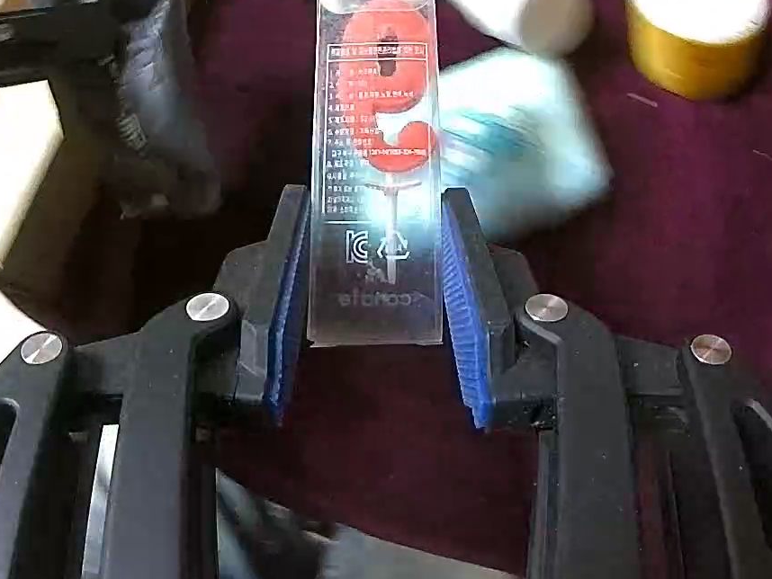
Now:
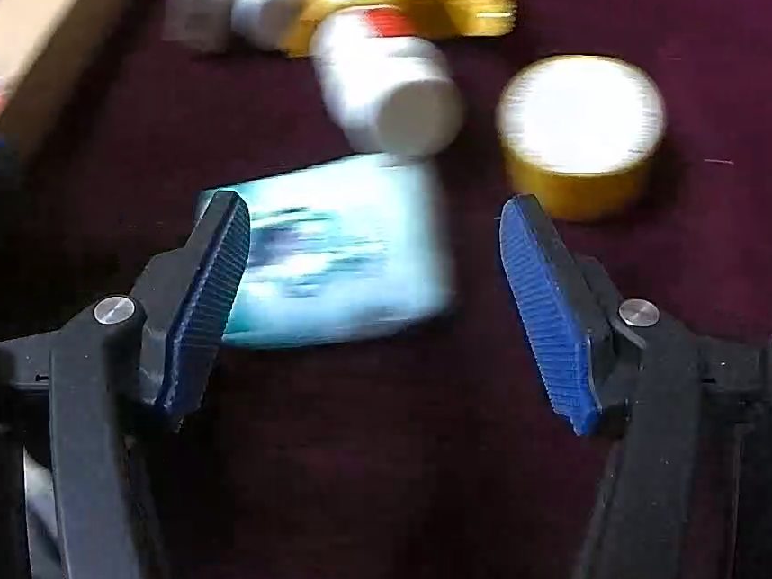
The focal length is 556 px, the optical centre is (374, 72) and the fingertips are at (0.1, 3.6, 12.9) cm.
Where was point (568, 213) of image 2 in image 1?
[696, 85]
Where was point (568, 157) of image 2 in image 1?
[698, 30]
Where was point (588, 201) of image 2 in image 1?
[716, 70]
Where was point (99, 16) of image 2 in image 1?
out of view
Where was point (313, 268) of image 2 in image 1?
[474, 164]
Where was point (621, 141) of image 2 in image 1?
[741, 13]
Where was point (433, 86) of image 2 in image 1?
out of view
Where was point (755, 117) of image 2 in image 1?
out of view
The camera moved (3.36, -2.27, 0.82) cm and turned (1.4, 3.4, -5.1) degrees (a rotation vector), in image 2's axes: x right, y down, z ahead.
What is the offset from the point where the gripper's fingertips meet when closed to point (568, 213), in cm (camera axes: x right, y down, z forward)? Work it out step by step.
Same point in image 1: (696, 85)
Lens distortion: large, but it mostly cancels out here
Corrected for the turn = (696, 85) rotated by (-1.4, -3.4, 5.1) degrees = (651, 124)
Shift in y = 124 − 213 = -89 px
Pixels from centre = 124 − 72 = 52 px
Depth = (focal length × move down − pixels from centre × move ahead) / shift = (556 × (-2.27) − 52 × 0.82) / (-89) = (-1262.12 − 42.64) / (-89) = -1304.76 / (-89) = 14.7 cm
Right of the camera ≈ 5.5 cm
Down from the camera ≈ 4.0 cm
From the fingertips = (right, down, depth) − fingertips = (5.5, 4.0, 14.7) − (0.1, 3.6, 12.9) = (5.4, 0.4, 1.8) cm
If I closed now, would that point be between the fingertips? no
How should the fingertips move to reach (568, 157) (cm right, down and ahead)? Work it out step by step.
Same point in image 1: (698, 30)
Lens distortion: too large to triangulate
Estimated depth ≈ 13.1 cm
Right of the camera ≈ 4.8 cm
Down from the camera ≈ 2.1 cm
From the fingertips = (right, down, depth) − fingertips = (4.8, 2.1, 13.1) − (0.1, 3.6, 12.9) = (4.7, -1.5, 0.2) cm
If I closed now, would that point be between the fingertips? maybe
